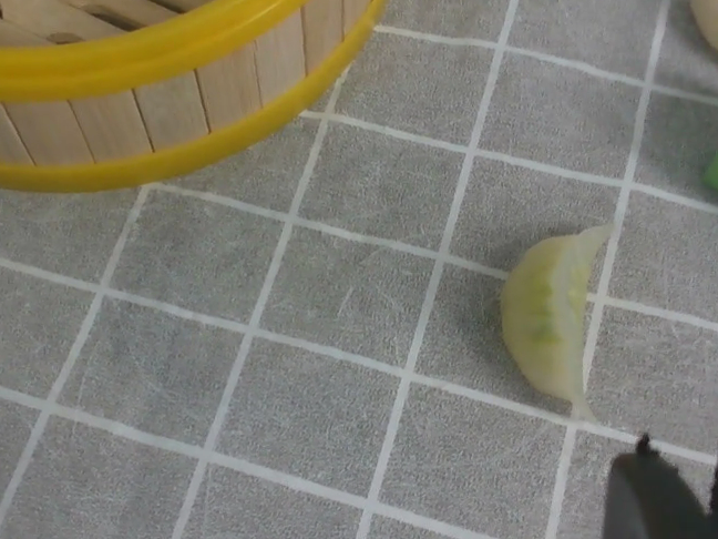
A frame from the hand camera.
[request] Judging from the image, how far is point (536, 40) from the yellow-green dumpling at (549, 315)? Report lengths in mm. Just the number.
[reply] 112
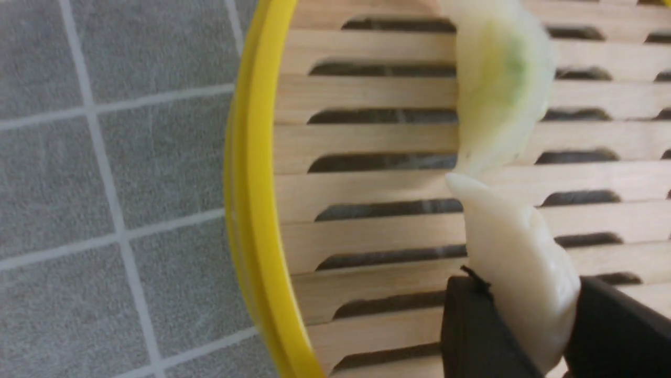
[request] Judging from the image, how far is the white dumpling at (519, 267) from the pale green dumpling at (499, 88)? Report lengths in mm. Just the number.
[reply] 55
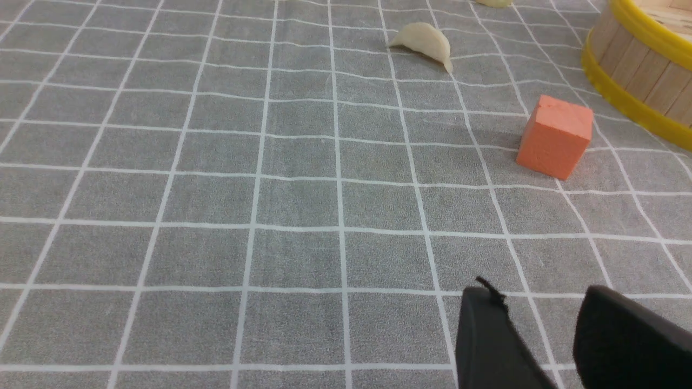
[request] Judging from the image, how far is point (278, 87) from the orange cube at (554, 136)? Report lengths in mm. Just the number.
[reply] 195
